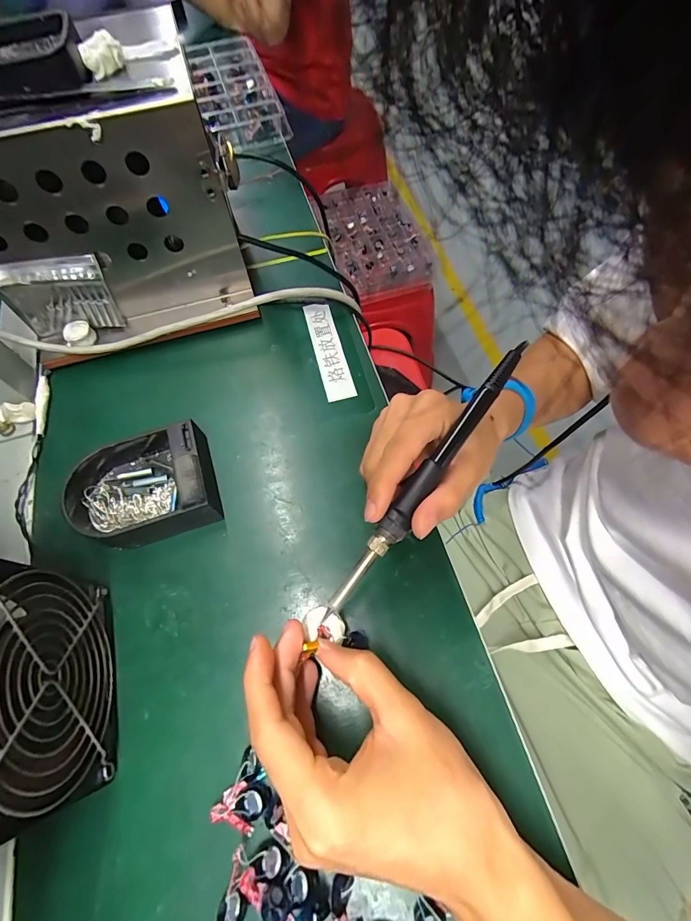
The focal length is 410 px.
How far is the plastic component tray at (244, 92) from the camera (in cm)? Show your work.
Edges: (224, 37), (261, 148)
Physical span ≈ 16.3 cm
Apparent span = √((261 - 224)² + (148 - 37)²) = 117 px
Depth = focal length · physical span / apparent span = 410 · 16.3 / 117 = 57.1 cm
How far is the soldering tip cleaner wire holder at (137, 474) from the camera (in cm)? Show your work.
Edges: (64, 514), (213, 466)
Physical span ≈ 11.7 cm
Apparent span = √((213 - 64)² + (514 - 466)²) = 157 px
Depth = focal length · physical span / apparent span = 410 · 11.7 / 157 = 30.6 cm
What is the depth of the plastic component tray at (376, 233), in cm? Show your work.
Edges: (368, 185), (391, 290)
Physical span ≈ 23.2 cm
Apparent span = √((391 - 368)² + (290 - 185)²) = 107 px
Depth = focal length · physical span / apparent span = 410 · 23.2 / 107 = 88.9 cm
